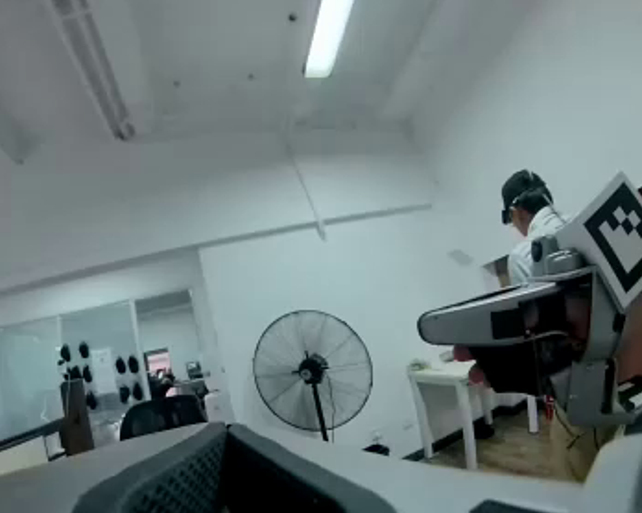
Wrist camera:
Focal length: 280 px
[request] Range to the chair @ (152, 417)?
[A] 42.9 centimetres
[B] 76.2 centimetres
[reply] [B]
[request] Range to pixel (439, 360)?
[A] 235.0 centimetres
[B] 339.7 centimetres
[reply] [A]
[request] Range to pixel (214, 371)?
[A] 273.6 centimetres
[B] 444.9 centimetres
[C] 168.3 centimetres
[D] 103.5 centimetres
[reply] [A]
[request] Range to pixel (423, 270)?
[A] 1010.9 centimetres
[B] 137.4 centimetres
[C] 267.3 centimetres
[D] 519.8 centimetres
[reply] [C]
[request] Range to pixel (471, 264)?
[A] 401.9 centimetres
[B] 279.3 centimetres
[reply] [B]
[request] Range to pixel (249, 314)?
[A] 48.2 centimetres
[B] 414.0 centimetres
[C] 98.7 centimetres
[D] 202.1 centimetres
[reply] [D]
